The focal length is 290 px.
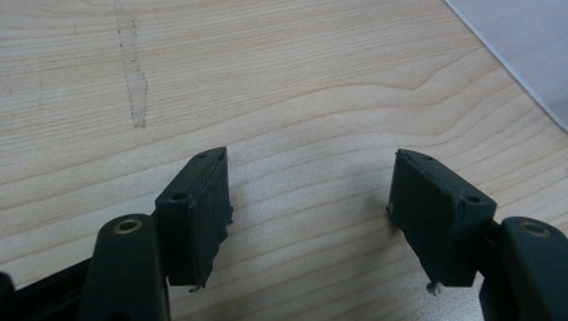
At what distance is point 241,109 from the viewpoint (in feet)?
0.421

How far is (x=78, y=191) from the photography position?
4.34 inches

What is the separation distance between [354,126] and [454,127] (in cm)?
4.3

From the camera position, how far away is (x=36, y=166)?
0.115 m

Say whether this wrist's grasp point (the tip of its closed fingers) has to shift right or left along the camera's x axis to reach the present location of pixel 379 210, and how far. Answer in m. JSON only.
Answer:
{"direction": "right", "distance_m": 0.026}

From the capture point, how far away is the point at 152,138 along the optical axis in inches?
4.78

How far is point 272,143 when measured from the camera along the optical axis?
12.0cm

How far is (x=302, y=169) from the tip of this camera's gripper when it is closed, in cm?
0.5

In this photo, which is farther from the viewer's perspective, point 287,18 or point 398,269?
point 287,18

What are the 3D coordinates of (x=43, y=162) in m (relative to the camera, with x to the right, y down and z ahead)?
(-0.097, 0.001, 0.116)

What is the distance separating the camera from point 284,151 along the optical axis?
0.389ft

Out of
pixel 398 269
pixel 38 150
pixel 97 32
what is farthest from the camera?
pixel 97 32

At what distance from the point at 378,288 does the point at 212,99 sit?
0.330 feet

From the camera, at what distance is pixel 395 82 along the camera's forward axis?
5.35 inches

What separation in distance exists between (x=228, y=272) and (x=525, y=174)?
4.72 inches

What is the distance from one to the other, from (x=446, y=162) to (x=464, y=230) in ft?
0.193

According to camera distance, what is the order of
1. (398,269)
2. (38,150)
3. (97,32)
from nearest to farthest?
(398,269) → (38,150) → (97,32)

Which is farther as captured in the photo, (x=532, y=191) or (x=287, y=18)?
(x=287, y=18)

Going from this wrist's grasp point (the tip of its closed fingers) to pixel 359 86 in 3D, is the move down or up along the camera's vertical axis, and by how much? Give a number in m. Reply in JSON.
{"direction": "up", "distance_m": 0.042}

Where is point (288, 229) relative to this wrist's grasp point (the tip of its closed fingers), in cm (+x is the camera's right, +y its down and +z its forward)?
(-0.8, 1.7, -1.0)

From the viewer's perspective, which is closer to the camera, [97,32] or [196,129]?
[196,129]

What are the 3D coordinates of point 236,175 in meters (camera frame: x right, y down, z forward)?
(-0.019, 0.006, 0.114)

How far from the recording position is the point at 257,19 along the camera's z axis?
156mm

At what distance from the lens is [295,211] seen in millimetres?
107

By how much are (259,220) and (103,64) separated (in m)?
0.110

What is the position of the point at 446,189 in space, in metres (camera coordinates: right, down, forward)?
(0.038, 0.007, 0.068)

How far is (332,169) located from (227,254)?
51 millimetres
